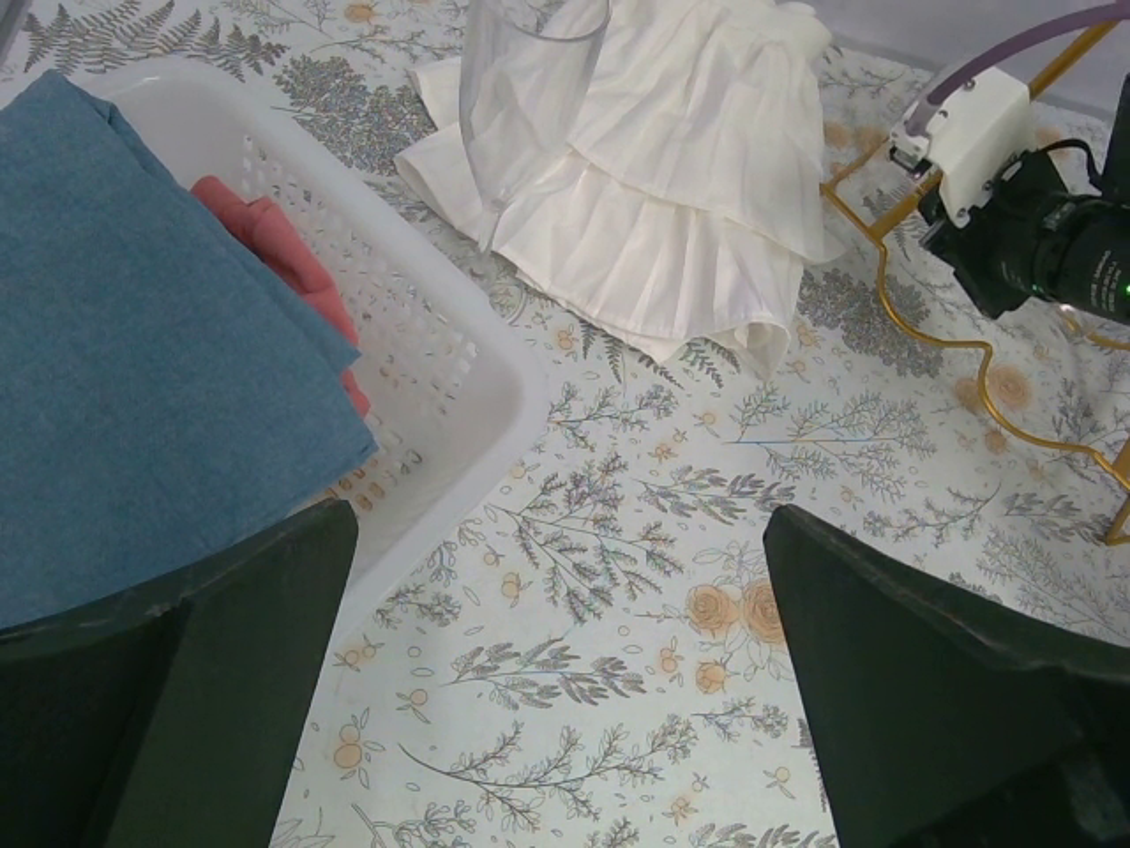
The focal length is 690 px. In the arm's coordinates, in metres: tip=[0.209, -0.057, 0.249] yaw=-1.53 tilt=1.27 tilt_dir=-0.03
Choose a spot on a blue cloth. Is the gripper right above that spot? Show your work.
Blue cloth: pixel (179, 414)
Spot straight below the gripper: (447, 634)
Error right in the picture ≈ -0.127 m
Error up in the picture ≈ 0.077 m
Picture right, in the arm's axes = (cos(yaw), sin(yaw)) = (cos(-1.53), sin(-1.53)) = (0.041, -0.999)
Picture up, in the arm's axes = (-sin(yaw), cos(yaw)) = (0.999, 0.041)
Move = error right × picture right + error up × picture up = -0.127 × (0.041, -0.999) + 0.077 × (0.999, 0.041) = (0.072, 0.130) m
Target = tip + move = (0.209, -0.057) + (0.072, 0.130) = (0.281, 0.073) m
Distance to move = √(0.072² + 0.130²) = 0.149 m
Lined up (within 0.02 m)? 0.149 ≥ 0.02, so no
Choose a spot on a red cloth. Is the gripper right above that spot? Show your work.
Red cloth: pixel (256, 221)
Spot straight below the gripper: (447, 634)
Error right in the picture ≈ -0.115 m
Error up in the picture ≈ 0.187 m
Picture right, in the arm's axes = (cos(yaw), sin(yaw)) = (cos(-1.53), sin(-1.53)) = (0.041, -0.999)
Picture up, in the arm's axes = (-sin(yaw), cos(yaw)) = (0.999, 0.041)
Move = error right × picture right + error up × picture up = -0.115 × (0.041, -0.999) + 0.187 × (0.999, 0.041) = (0.182, 0.123) m
Target = tip + move = (0.209, -0.057) + (0.182, 0.123) = (0.391, 0.066) m
Distance to move = √(0.182² + 0.123²) = 0.220 m
Lined up (within 0.02 m)? 0.220 ≥ 0.02, so no
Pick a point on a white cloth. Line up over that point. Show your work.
White cloth: pixel (673, 228)
Spot straight below the gripper: (447, 634)
Error right in the picture ≈ 0.127 m
Error up in the picture ≈ 0.259 m
Picture right, in the arm's axes = (cos(yaw), sin(yaw)) = (cos(-1.53), sin(-1.53)) = (0.041, -0.999)
Picture up, in the arm's axes = (-sin(yaw), cos(yaw)) = (0.999, 0.041)
Move = error right × picture right + error up × picture up = 0.127 × (0.041, -0.999) + 0.259 × (0.999, 0.041) = (0.264, -0.116) m
Target = tip + move = (0.209, -0.057) + (0.264, -0.116) = (0.473, -0.173) m
Distance to move = √(0.264² + (-0.116)²) = 0.288 m
Lined up before the move (within 0.02 m)? 0.288 ≥ 0.02, so no
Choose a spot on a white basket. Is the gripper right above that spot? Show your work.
White basket: pixel (452, 384)
Spot straight below the gripper: (447, 634)
Error right in the picture ≈ -0.011 m
Error up in the picture ≈ 0.115 m
Picture right, in the arm's axes = (cos(yaw), sin(yaw)) = (cos(-1.53), sin(-1.53)) = (0.041, -0.999)
Picture up, in the arm's axes = (-sin(yaw), cos(yaw)) = (0.999, 0.041)
Move = error right × picture right + error up × picture up = -0.011 × (0.041, -0.999) + 0.115 × (0.999, 0.041) = (0.114, 0.016) m
Target = tip + move = (0.209, -0.057) + (0.114, 0.016) = (0.323, -0.041) m
Distance to move = √(0.114² + 0.016²) = 0.115 m
Lined up (within 0.02 m)? 0.115 ≥ 0.02, so no
